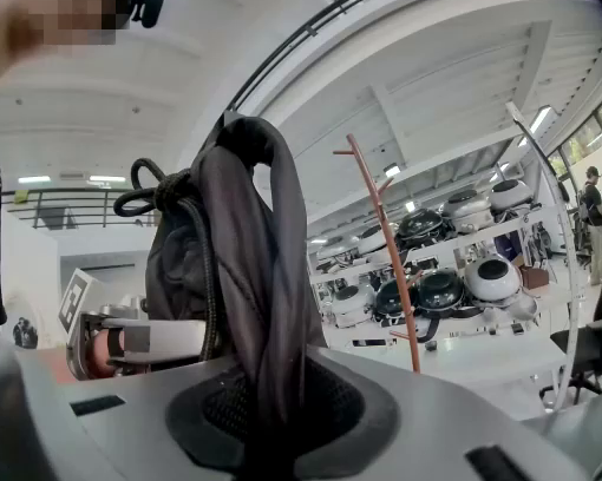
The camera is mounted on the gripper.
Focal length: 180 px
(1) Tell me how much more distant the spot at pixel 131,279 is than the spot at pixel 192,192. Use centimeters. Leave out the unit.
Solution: 270.9
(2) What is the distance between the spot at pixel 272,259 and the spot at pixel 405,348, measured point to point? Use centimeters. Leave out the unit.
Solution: 191.0
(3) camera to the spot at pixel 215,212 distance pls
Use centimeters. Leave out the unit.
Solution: 9.7
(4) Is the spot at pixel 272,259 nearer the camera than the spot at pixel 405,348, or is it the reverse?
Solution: spot at pixel 272,259
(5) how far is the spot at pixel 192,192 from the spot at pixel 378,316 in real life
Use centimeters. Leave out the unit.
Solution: 138.0
